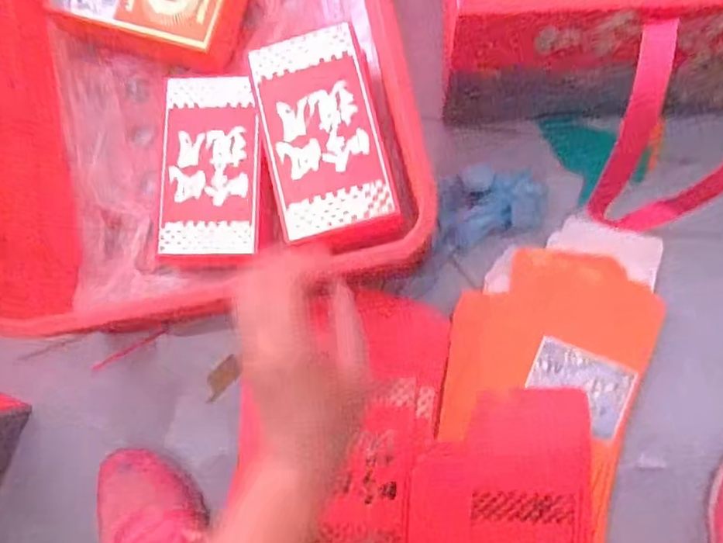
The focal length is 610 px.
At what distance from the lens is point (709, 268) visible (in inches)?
21.76

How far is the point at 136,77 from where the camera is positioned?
0.607m

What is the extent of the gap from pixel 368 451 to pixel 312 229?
206 mm

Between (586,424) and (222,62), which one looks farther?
(222,62)

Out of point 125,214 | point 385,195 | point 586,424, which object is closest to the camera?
point 385,195

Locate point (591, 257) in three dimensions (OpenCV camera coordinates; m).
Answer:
(0.208, -0.013, 0.551)

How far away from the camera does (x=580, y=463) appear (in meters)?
0.514

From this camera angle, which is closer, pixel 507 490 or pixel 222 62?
pixel 507 490

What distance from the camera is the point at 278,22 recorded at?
61.3cm

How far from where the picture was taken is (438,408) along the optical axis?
0.539 meters

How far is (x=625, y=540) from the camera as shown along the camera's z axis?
0.546m

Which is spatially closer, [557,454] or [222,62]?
[557,454]

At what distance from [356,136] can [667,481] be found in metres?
0.408

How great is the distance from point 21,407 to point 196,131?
0.303 m

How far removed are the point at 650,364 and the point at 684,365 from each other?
0.106ft

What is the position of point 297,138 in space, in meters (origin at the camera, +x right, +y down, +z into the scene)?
(-0.051, -0.105, 0.481)

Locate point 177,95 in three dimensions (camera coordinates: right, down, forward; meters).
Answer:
(-0.167, -0.160, 0.555)

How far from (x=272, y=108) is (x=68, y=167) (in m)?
0.240

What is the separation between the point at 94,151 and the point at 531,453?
49.3cm

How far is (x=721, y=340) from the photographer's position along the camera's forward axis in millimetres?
554

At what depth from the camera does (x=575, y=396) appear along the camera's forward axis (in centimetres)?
52.4

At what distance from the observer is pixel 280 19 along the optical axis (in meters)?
0.612

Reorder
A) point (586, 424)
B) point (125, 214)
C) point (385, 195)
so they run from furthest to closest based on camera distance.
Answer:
point (125, 214)
point (586, 424)
point (385, 195)
